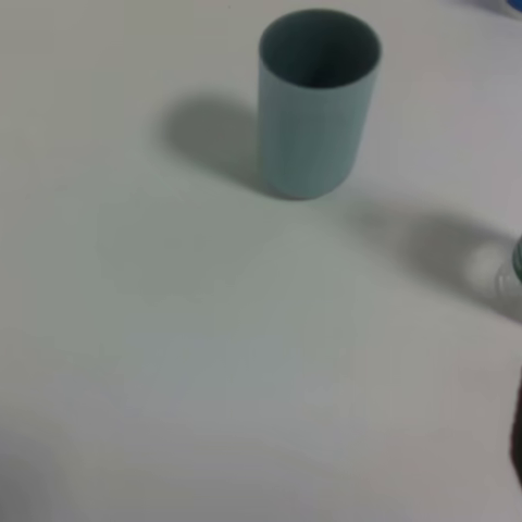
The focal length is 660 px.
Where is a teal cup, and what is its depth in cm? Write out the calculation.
Pixel: (318, 53)
Edges: (259, 102), (368, 105)
Size in pixels = sqrt((368 - 259)^2 + (105 - 102)^2) = 109 px
Physical size: about 6.5 cm
Depth = focal length * physical size / size in pixels = 660 * 6.5 / 109 = 39.4 cm
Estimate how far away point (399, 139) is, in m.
0.49
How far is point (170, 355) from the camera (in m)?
0.39
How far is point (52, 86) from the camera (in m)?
0.55
